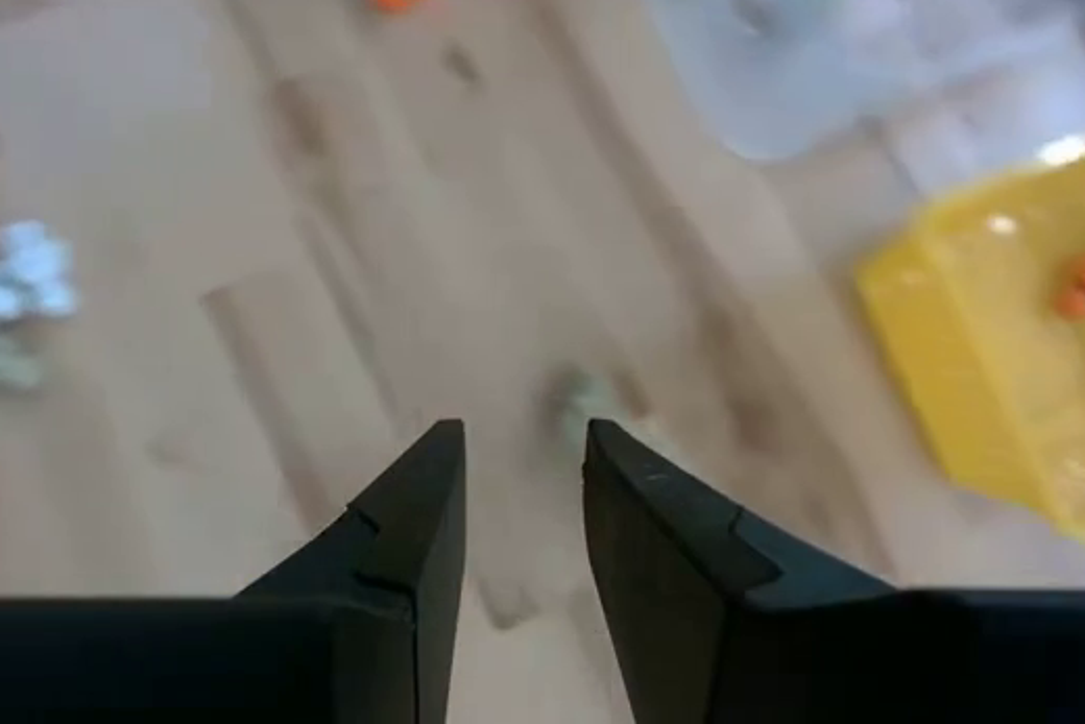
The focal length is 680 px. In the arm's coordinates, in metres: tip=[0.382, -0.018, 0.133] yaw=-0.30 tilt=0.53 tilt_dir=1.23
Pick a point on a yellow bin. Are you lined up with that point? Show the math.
Yellow bin: at (985, 376)
Going straight down, the gripper lands at: (494, 459)
Offset right in the picture ≈ 0.149 m
Offset up in the picture ≈ 0.025 m
Picture right, in the arm's axes = (cos(yaw), sin(yaw)) = (cos(-0.30), sin(-0.30)) = (0.955, -0.296)
Picture up, in the arm's axes = (-sin(yaw), cos(yaw)) = (0.296, 0.955)
Move = offset right * picture right + offset up * picture up = 0.149 * (0.955, -0.296) + 0.025 * (0.296, 0.955) = (0.150, -0.020) m
Goal = tip + move = (0.382, -0.018) + (0.150, -0.020) = (0.532, -0.038) m
Distance to move = sqrt(0.150^2 + (-0.020)^2) = 0.151 m
Lined up (within 0.02 m)? 0.151 >= 0.02, so no
